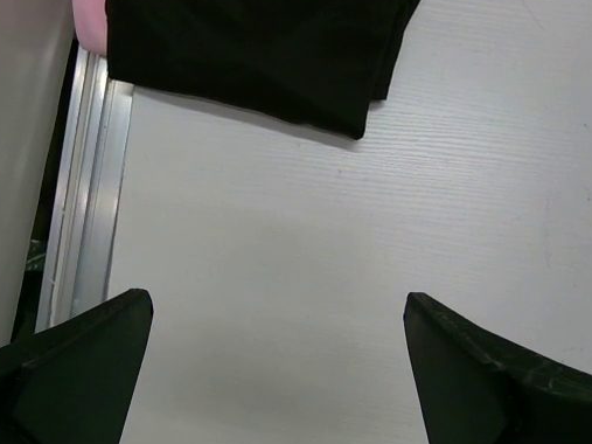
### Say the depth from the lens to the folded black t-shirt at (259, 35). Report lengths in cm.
36.0cm.

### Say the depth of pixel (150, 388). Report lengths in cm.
40.5cm.

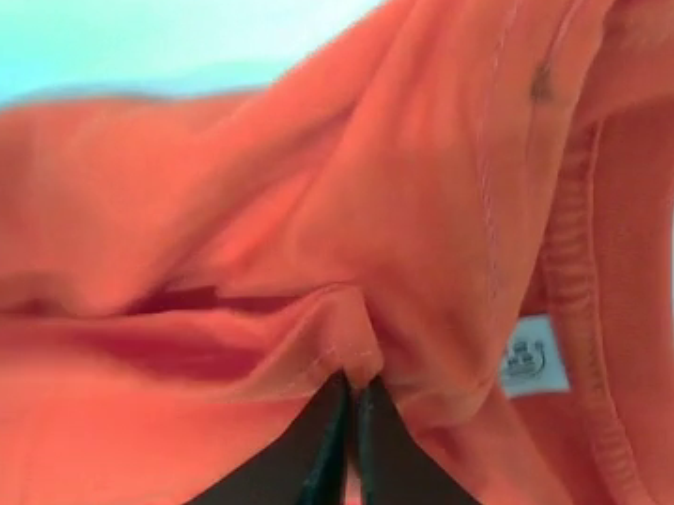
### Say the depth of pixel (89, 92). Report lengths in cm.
16.7cm.

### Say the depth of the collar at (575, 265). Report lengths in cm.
15.7cm.

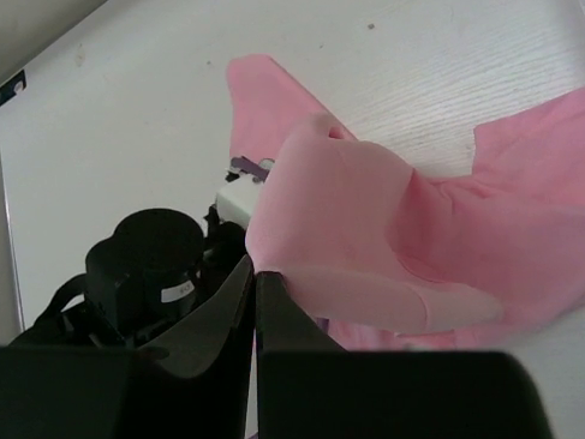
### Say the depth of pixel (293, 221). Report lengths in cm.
15.5cm.

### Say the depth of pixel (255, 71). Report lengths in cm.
52.0cm.

